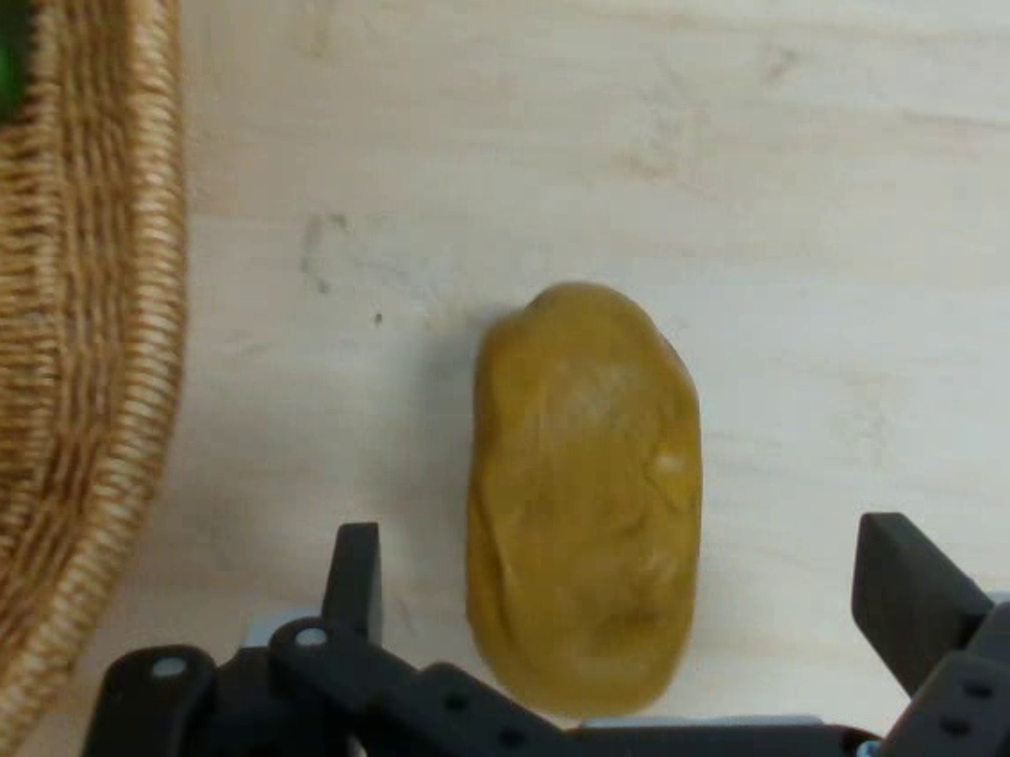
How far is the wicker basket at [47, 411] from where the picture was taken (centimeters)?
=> 26.4 cm
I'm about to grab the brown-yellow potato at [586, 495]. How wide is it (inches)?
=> 1.9 in
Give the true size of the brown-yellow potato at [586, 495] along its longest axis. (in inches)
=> 3.6 in
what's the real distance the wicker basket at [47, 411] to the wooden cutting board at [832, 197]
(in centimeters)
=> 20.6 cm
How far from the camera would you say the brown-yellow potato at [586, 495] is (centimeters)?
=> 22.0 cm
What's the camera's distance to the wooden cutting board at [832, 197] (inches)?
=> 11.1 in
